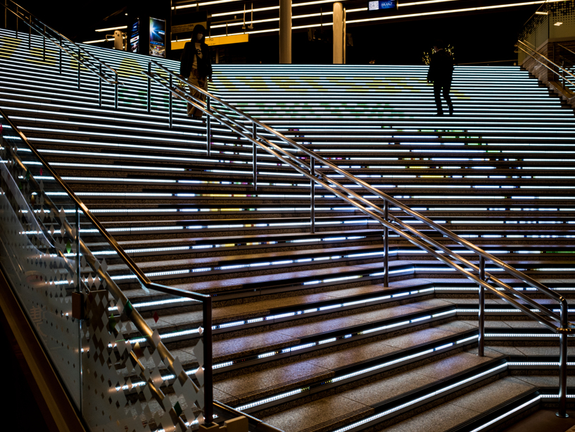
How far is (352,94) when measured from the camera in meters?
11.8

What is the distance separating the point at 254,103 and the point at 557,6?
834 cm

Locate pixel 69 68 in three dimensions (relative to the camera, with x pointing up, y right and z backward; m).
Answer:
(3.09, -4.57, -10.84)

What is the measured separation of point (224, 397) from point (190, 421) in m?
1.26

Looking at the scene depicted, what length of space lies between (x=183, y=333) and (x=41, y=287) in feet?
6.53

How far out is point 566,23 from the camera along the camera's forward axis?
12542mm

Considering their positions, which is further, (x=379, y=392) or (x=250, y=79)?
(x=250, y=79)

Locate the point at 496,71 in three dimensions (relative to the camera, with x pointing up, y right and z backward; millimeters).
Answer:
(3961, 5738, -13653)

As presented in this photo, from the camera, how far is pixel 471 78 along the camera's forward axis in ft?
43.1

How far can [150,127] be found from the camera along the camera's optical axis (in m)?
8.19

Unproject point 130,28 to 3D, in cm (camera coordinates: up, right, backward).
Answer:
(710, -594, -1946)

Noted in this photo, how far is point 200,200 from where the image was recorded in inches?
252

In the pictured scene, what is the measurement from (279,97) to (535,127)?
5.41m

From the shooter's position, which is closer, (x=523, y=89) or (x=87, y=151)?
(x=87, y=151)

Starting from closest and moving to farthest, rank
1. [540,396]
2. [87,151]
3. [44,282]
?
[44,282] < [540,396] < [87,151]

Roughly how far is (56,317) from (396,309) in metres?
3.19

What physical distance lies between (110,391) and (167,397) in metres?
0.66

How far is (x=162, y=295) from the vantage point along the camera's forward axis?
230cm

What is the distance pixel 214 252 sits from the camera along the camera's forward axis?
5.51m

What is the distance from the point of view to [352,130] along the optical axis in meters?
9.42

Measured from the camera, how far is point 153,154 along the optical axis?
7.16 metres

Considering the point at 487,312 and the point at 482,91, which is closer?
the point at 487,312

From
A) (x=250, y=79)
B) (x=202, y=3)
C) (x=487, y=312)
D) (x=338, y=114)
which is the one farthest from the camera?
(x=202, y=3)
